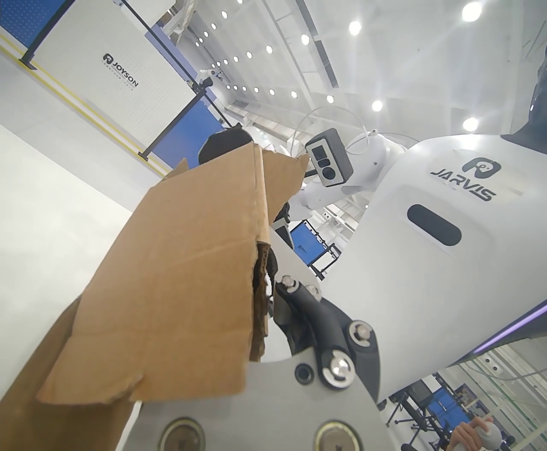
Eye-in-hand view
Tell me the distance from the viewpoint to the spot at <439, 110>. 387.2cm.
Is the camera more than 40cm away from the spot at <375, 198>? No.
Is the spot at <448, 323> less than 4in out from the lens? No.
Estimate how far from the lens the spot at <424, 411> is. 285.5cm.
